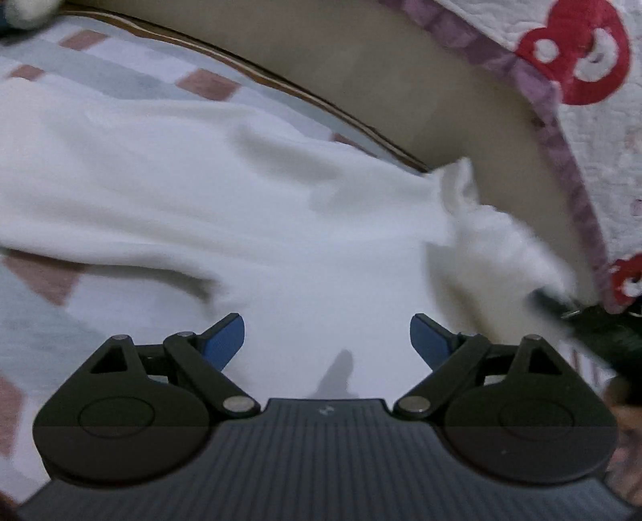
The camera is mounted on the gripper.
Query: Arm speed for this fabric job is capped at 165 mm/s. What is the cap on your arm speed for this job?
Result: My arm speed is capped at 165 mm/s.
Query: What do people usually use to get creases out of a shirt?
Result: An iron
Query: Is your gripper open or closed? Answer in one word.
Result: Open
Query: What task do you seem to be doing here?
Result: I seem to be handling or arranging a white cloth item on a bed or similar soft surface.
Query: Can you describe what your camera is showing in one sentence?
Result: A black gripper with blue-tipped fingers is over a white cloth item on a checked fabric, with a purple-frilled quilted fabric at the upper right and another dark tool blurred at the right edge.
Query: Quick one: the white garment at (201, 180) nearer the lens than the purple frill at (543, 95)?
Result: yes
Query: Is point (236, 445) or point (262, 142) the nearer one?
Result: In the depth comparison of point (236, 445) and point (262, 142), the closer one is point (236, 445).
